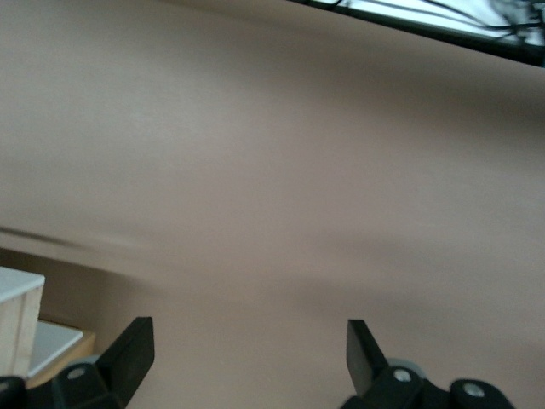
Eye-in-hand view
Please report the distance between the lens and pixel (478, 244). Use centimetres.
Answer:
46
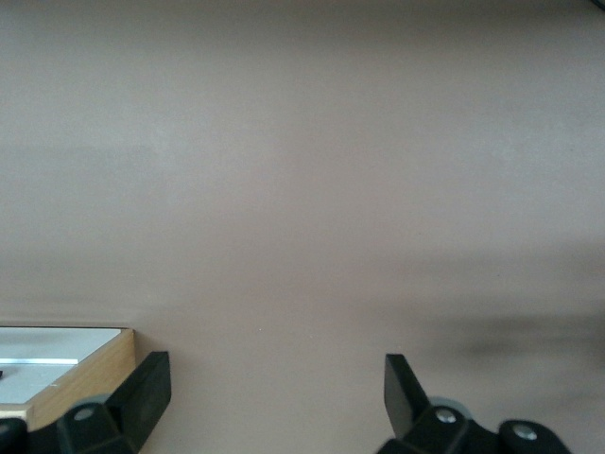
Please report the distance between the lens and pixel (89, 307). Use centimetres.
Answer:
55
